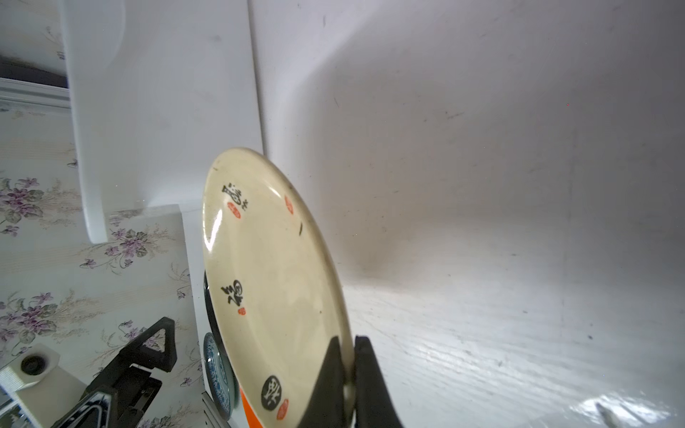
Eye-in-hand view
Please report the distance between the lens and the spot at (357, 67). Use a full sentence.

From the viewpoint of this photo, the spot at (357, 67) is 17.3 cm away.

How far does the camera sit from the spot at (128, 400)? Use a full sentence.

The spot at (128, 400) appears at a camera distance of 29.0 cm.

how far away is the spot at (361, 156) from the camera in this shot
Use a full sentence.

Measured from the camera, the spot at (361, 156) is 17.7 cm away.

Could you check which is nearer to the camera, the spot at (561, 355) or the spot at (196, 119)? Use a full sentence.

Depth-wise, of the spot at (561, 355) and the spot at (196, 119), the nearer is the spot at (561, 355).

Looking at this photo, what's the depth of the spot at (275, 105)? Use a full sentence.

In this image, the depth of the spot at (275, 105) is roughly 25.4 cm.

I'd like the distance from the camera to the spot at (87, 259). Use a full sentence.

The distance between the camera and the spot at (87, 259) comes out to 55.5 cm.

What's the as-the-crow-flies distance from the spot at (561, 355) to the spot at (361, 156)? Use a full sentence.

The spot at (361, 156) lies at a distance from the spot at (561, 355) of about 14.7 cm.

